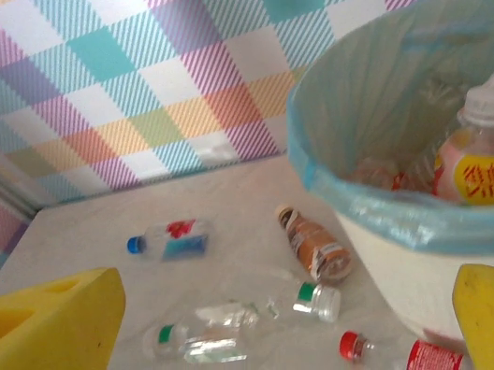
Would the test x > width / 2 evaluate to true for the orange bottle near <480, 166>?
Yes.
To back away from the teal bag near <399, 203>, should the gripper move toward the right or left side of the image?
Left.
